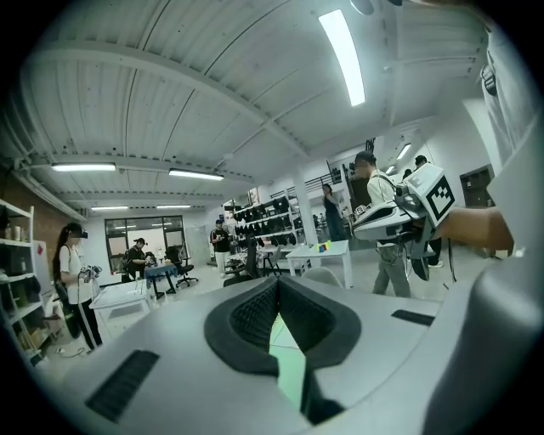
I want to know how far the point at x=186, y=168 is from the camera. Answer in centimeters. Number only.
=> 242.1
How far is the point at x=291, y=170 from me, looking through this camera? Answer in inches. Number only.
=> 130.6
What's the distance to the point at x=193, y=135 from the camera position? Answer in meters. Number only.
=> 1.718
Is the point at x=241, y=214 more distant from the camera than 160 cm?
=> yes
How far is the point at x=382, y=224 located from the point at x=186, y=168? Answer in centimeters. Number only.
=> 323.6
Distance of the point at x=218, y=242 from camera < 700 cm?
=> yes
